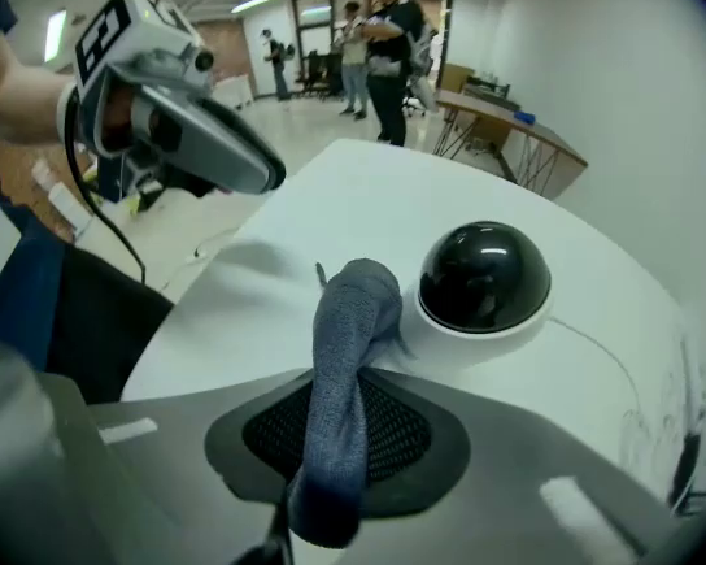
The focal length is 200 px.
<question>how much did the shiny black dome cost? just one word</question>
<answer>unknown</answer>
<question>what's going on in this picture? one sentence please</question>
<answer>a gripper is holding a dark bluish-grey piece of fabric over a white table, with another handheld device off to the left and people standing in the room behind.</answer>
<question>What's the distance to the spot at (x=399, y=257) from the camera position?</question>
<answer>8.1 in</answer>
<question>If I'm looking through this camera, how far away is the point at (x=356, y=316)?</question>
<answer>4.1 in</answer>
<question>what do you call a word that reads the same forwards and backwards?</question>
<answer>it's called a palindrome.</answer>
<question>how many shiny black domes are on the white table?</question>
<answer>just one</answer>
